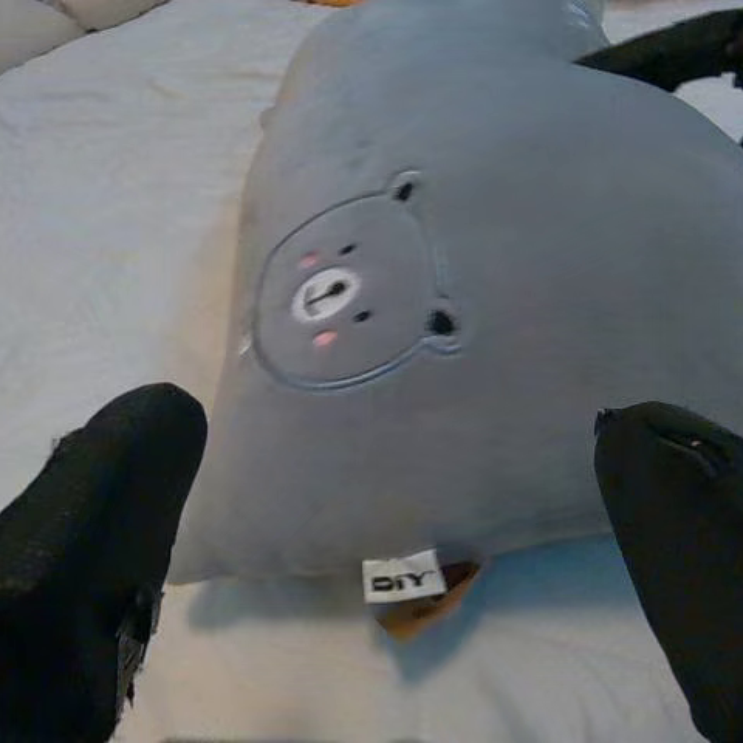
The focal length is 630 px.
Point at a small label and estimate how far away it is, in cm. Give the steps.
Location: (401, 579)
Opposite edges: (364, 584), (441, 571)
Apparent size = sqrt((441 - 364)^2 + (584 - 571)^2) = 78 px
Real size: about 2.5 cm
Distance = focal length * real size / apparent size = 630 * 2.5 / 78 = 20.2 cm
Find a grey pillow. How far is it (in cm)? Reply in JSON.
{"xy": [503, 243], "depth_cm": 19.5}
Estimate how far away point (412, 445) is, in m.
0.19
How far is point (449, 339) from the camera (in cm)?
18.7
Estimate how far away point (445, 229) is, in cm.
20.3
